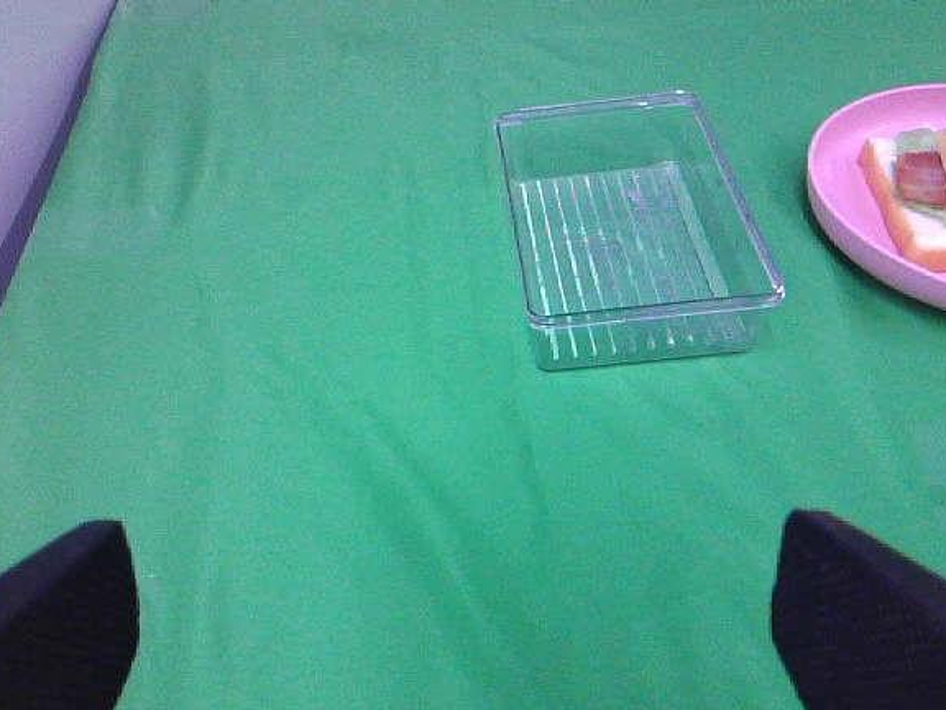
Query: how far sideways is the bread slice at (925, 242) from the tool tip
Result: 27 cm to the right
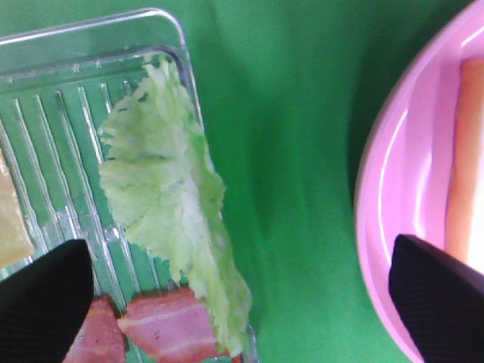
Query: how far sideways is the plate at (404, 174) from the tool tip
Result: 8 cm to the right
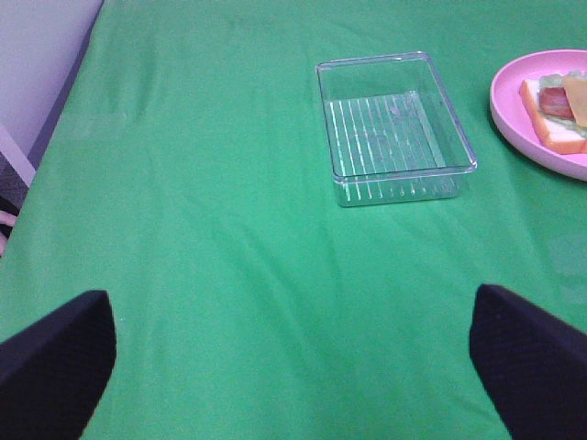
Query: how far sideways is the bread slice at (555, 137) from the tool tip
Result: 27 cm to the right
